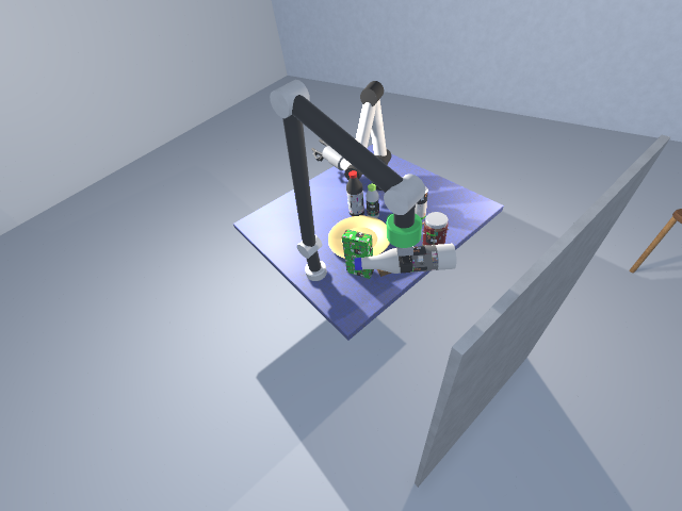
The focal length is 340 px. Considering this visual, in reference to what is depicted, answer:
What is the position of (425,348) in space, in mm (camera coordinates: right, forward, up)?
(463, 1840, -510)

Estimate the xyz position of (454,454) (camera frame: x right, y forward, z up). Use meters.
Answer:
(0.503, 1.492, -0.882)

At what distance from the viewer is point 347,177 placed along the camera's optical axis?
1342 millimetres

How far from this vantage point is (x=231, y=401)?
1.760 meters

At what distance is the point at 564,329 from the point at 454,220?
1.077 m

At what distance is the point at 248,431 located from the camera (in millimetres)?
1651

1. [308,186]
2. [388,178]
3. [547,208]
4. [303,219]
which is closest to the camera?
[388,178]

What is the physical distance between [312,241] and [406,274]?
346 mm

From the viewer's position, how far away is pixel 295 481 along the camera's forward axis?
1488mm

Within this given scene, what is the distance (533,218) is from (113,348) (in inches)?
114.98

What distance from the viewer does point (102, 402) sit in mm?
1835

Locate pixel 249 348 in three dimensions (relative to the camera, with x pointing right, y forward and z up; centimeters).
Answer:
(-53.1, 196.0, -54.3)

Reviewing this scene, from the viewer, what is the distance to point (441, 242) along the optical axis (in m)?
1.138

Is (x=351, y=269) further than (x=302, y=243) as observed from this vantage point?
Yes

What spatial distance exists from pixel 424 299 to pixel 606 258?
3.894 ft

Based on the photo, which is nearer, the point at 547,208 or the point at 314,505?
the point at 314,505

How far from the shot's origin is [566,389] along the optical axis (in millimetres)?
1621

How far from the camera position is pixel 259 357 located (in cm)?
191.6

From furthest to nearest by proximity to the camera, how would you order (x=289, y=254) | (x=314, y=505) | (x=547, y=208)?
1. (x=547, y=208)
2. (x=314, y=505)
3. (x=289, y=254)

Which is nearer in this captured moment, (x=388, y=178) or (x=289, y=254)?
(x=388, y=178)

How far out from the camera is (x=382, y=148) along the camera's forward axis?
135.1cm

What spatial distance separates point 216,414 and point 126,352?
765 millimetres

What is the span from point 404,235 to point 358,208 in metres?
0.677
